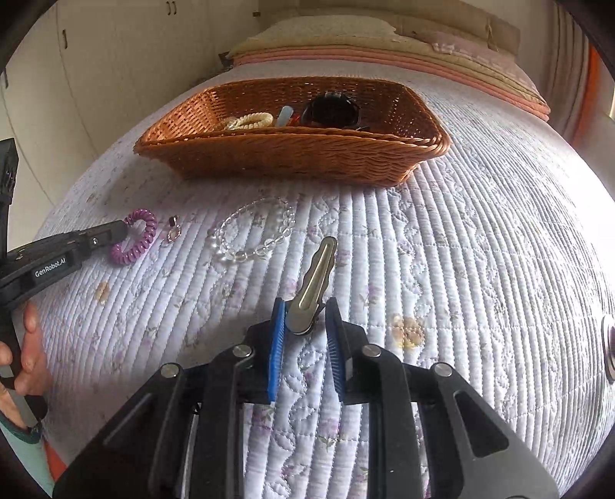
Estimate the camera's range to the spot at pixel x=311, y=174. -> 20.0 cm
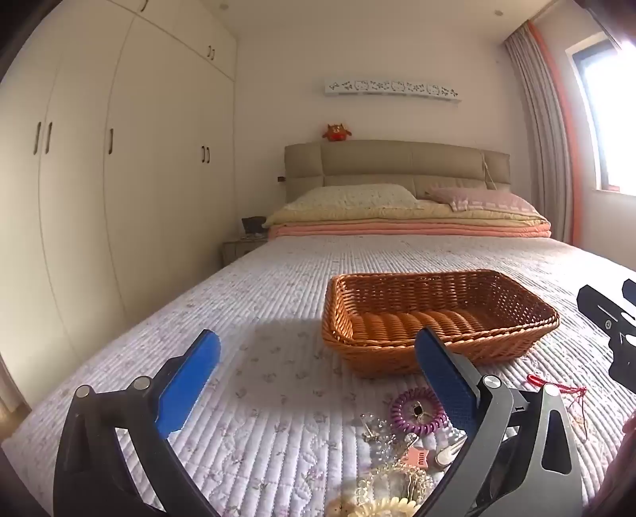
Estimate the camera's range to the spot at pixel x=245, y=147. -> 189.1 cm
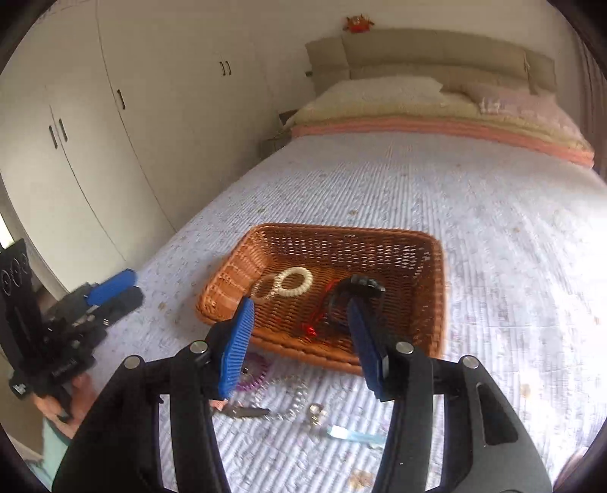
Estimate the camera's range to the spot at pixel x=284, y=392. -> 22.5 cm
